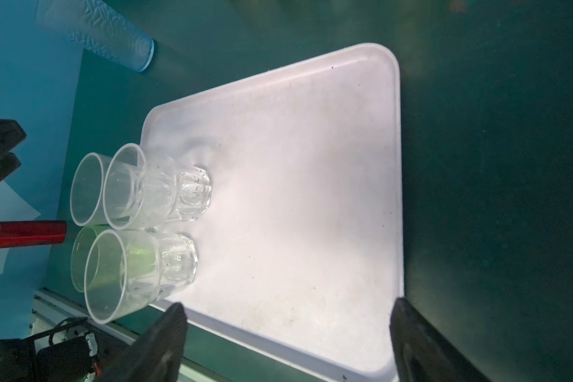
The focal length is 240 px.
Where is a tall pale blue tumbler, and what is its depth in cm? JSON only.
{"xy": [72, 11], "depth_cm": 33.5}
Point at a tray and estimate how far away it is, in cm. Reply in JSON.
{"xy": [291, 135], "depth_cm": 25.5}
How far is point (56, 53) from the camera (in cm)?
59.7
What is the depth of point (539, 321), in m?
0.147
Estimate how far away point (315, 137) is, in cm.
24.0
